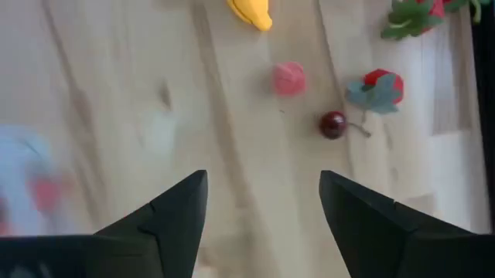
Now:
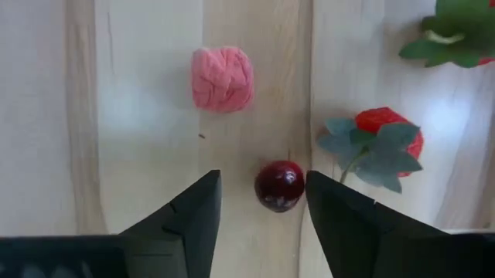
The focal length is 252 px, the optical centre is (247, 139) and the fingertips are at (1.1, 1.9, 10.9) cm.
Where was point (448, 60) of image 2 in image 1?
[408, 33]
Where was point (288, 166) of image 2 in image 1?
[336, 114]
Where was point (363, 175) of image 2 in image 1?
[375, 109]
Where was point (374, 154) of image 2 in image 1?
[377, 96]
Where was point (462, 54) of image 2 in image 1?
[413, 30]
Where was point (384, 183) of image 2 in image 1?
[387, 110]
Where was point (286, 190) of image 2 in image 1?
[338, 124]
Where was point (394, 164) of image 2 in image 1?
[389, 97]
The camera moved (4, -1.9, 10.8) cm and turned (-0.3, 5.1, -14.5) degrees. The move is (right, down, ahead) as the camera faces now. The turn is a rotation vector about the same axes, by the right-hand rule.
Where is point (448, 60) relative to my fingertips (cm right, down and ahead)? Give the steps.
Same point in image 1: (408, 33)
Lens distortion: small
Without the rotation = (408, 33) rotated by (0.3, -5.1, 14.5) degrees = (398, 76)
Shift in x = 398 - 448 = -50 px
Pixels from centre = 398 - 247 = 151 px
Depth = (focal length * move right - pixels from centre * move ahead) / shift = (252 * 4 - 151 * 10.8) / (-50) = (1008 - 1630.8) / (-50) = -622.8 / (-50) = 12.5 cm
Right of the camera ~ 10.2 cm
Down from the camera ~ -3.9 cm
From the fingertips = (right, down, depth) - fingertips = (10.2, -3.9, 12.5) - (1.1, 1.9, 10.9) = (9.1, -5.8, 1.6) cm
Between the fingers? no
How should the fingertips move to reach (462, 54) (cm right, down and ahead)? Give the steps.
Same point in image 1: (413, 30)
Lens distortion: small
Without the rotation = (413, 30) rotated by (0.3, -5.1, 14.5) degrees = (403, 74)
Shift in x = 403 - 462 = -59 px
Pixels from centre = 403 - 247 = 156 px
Depth = (focal length * move right - pixels from centre * move ahead) / shift = (252 * 4 - 156 * 10.8) / (-59) = (1008 - 1684.8) / (-59) = -676.8 / (-59) = 11.5 cm
Right of the camera ~ 10.0 cm
Down from the camera ~ -3.9 cm
From the fingertips = (right, down, depth) - fingertips = (10.0, -3.9, 11.5) - (1.1, 1.9, 10.9) = (8.9, -5.8, 0.6) cm
Between the fingers? no
